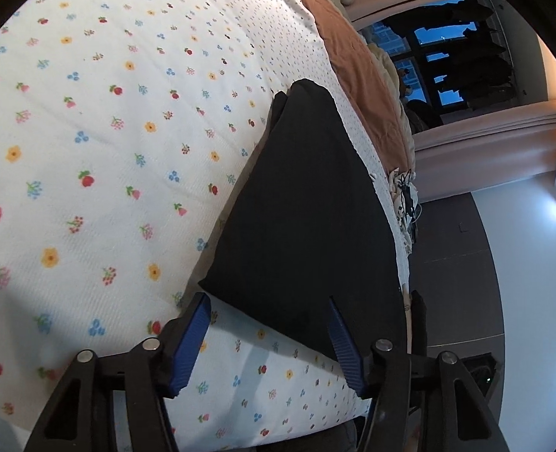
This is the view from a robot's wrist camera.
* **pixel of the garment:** [305, 215]
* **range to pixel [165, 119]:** 11.1 cm.
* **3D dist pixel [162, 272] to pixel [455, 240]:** 209.2 cm.
